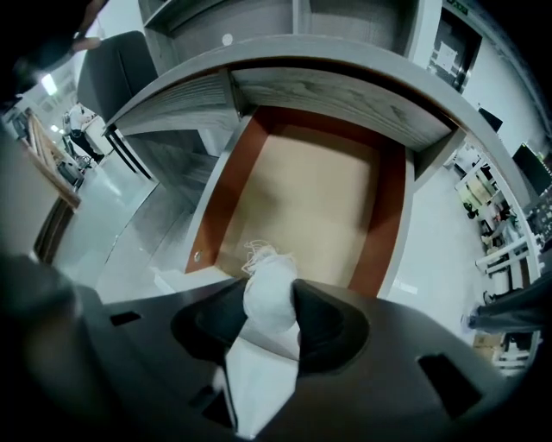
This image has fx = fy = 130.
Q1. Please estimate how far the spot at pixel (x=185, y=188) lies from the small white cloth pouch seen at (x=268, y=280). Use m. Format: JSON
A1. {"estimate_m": 0.875}

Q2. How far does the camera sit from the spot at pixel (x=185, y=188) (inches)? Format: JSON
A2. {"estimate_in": 28.3}

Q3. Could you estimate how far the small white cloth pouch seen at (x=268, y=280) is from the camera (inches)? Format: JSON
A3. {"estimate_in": 3.7}

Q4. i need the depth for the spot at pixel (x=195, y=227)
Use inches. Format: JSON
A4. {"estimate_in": 4.8}

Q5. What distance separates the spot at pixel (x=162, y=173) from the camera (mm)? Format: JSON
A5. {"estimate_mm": 540}

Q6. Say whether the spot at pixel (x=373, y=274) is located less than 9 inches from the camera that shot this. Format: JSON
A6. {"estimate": true}

